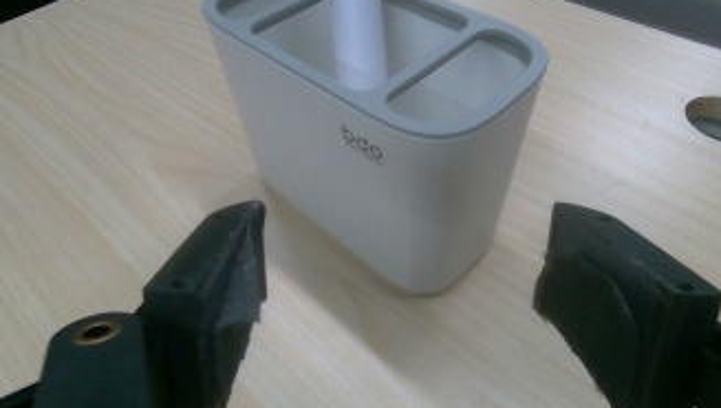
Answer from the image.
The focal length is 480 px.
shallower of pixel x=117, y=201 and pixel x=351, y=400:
pixel x=351, y=400
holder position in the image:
x=380, y=122
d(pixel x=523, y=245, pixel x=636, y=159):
10 cm
